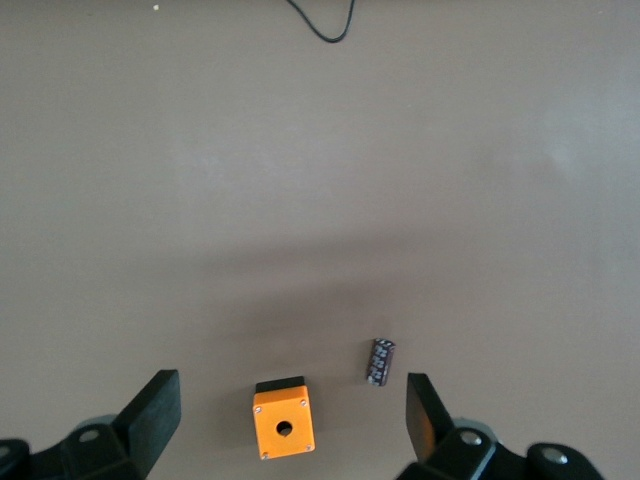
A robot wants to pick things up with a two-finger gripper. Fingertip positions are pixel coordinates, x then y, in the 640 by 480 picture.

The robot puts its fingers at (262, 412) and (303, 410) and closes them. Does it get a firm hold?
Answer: No

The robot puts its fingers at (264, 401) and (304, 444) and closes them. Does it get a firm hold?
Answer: No

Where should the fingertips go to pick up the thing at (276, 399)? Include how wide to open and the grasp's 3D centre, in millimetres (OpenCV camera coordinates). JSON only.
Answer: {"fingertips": [[251, 421], [315, 410]], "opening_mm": 90, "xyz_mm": [-54, 246, 542]}

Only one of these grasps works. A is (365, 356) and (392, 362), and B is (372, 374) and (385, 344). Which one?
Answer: A

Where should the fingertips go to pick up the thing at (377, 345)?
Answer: [[363, 356], [394, 362]]

